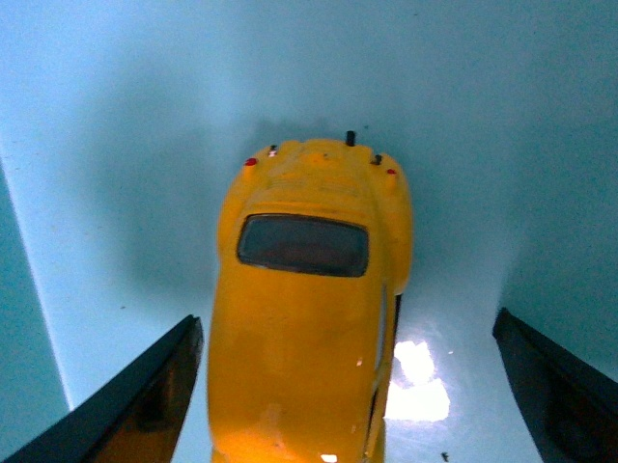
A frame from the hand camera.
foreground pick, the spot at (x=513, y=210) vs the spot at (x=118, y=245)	the spot at (x=513, y=210)
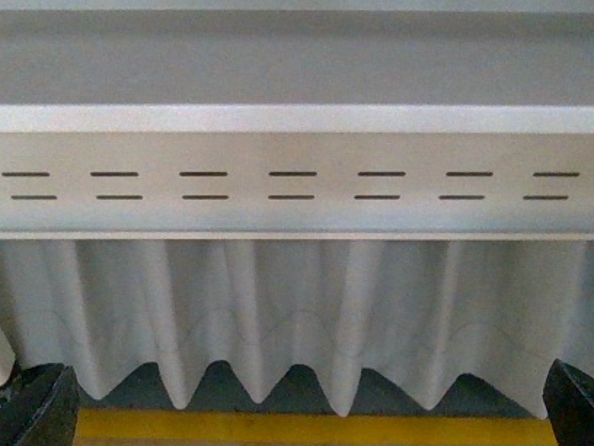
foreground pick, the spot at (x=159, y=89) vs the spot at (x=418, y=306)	the spot at (x=159, y=89)
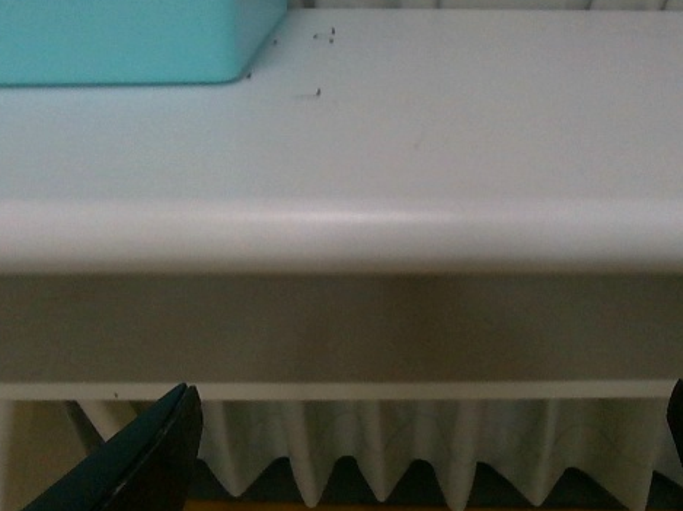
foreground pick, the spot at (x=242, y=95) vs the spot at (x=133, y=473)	the spot at (x=133, y=473)
